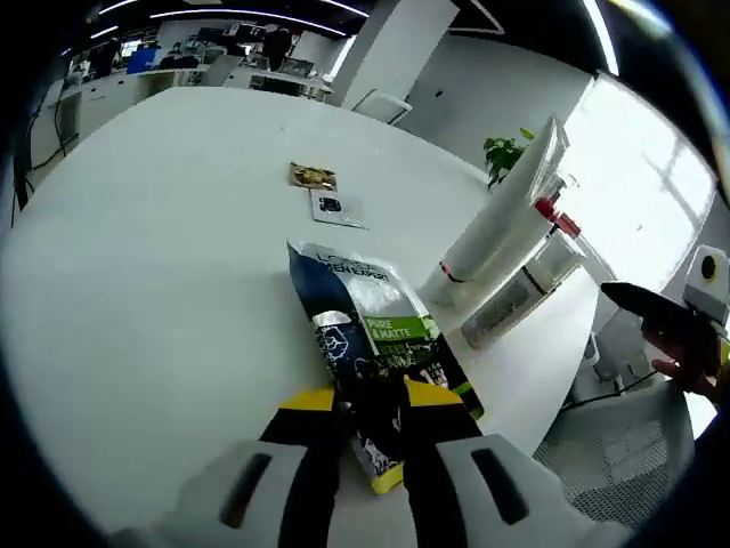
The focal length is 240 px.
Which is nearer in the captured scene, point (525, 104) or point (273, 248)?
point (273, 248)

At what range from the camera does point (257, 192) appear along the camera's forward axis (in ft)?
0.726

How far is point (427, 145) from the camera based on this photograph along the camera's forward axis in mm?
987

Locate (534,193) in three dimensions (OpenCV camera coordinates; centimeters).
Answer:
(12.1, -5.9, 14.1)

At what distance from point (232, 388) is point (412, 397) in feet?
0.297

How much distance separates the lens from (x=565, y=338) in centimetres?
29.8

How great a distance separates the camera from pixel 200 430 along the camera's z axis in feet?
0.251

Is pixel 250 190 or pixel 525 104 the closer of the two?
pixel 250 190

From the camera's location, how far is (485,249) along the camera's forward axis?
0.173 meters

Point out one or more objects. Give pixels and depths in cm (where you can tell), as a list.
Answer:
- white sachet (338,208): 25.9 cm
- mesh chair (616,457)
- gold sachet (310,175): 28.9 cm
- white table (171,264): 12.7 cm

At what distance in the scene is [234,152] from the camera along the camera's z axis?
261 millimetres

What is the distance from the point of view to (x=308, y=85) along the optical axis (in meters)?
1.756

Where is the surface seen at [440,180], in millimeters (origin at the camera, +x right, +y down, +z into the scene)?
(179, -235, 567)

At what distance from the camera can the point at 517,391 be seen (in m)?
0.178

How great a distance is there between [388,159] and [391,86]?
2.632m

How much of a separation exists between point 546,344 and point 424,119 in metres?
3.505

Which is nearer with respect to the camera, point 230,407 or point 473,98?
point 230,407

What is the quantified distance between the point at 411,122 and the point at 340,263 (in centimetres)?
372.0
